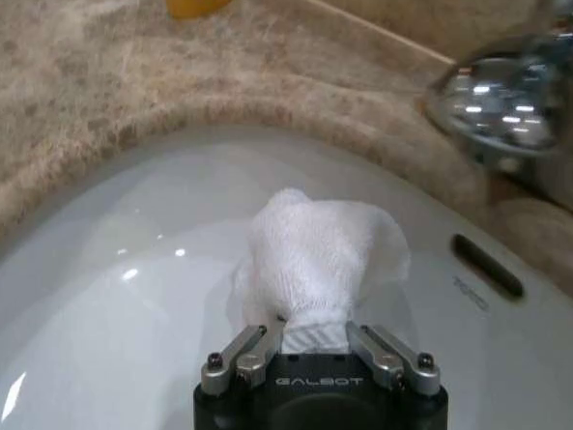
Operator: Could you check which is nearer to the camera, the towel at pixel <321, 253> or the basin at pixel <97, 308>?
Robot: The towel.
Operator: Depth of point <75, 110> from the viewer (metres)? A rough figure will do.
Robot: 0.27 m.
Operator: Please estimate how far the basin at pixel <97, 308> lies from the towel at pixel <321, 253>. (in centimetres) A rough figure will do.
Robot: 20 cm.
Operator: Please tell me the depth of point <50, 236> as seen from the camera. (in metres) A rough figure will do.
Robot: 0.25 m.
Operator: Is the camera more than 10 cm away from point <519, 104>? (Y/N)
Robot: Y.
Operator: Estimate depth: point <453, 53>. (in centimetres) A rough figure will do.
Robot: 30 cm.
